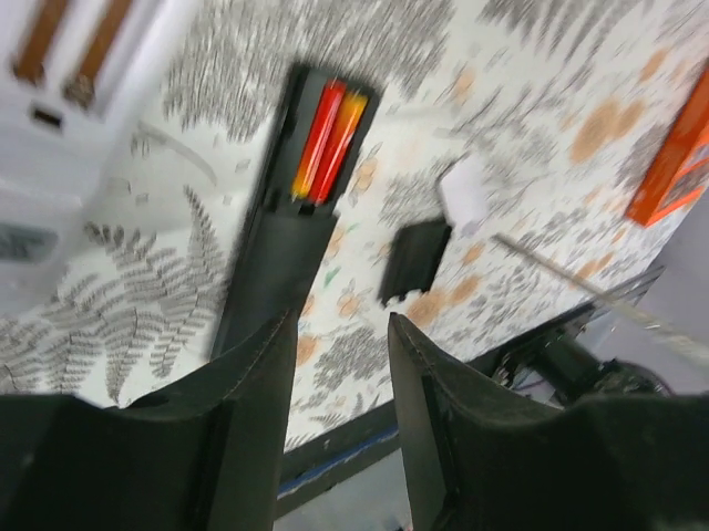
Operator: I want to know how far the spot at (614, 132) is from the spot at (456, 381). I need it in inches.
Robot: 12 inches
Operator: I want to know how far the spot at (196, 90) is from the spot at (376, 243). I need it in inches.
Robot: 5 inches
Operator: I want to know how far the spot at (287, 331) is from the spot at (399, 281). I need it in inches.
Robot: 6 inches
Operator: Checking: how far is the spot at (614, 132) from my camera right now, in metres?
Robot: 0.31 metres
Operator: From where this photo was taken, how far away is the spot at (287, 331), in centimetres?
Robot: 13 centimetres
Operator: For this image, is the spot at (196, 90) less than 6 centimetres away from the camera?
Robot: no
